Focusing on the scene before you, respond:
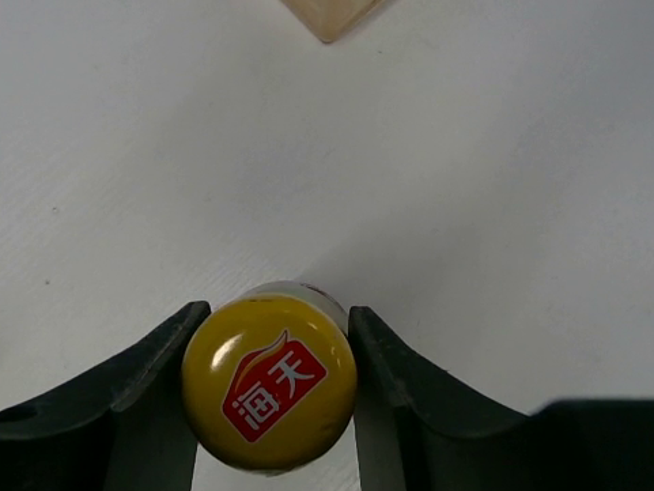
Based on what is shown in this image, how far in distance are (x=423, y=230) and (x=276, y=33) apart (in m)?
0.139

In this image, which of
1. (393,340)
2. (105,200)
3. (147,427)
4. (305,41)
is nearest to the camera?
(147,427)

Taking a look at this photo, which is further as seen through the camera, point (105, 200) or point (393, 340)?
point (105, 200)

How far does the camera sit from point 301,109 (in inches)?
11.69

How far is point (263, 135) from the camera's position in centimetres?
29.3

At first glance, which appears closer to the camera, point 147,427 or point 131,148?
point 147,427

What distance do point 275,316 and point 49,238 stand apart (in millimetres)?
229

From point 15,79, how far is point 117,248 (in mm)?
114

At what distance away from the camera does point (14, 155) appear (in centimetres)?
28.3

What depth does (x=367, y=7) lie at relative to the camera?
0.300 meters

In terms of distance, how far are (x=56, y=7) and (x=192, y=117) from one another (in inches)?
4.09

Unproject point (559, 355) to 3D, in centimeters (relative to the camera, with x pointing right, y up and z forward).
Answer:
(12.3, -5.9, 28.6)

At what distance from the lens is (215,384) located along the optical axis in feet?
0.312

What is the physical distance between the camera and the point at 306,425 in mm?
95

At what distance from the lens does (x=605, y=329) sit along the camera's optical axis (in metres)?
0.290

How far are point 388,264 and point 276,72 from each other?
124 mm

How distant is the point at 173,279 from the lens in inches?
10.99

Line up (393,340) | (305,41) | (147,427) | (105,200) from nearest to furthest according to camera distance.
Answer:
(147,427) → (393,340) → (105,200) → (305,41)

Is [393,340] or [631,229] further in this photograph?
[631,229]

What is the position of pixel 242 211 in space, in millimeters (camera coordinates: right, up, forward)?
(-46, 18, 287)

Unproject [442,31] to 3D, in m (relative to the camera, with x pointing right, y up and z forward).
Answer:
(0.066, 0.122, 0.309)

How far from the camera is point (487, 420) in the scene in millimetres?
71

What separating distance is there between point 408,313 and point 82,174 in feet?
0.630
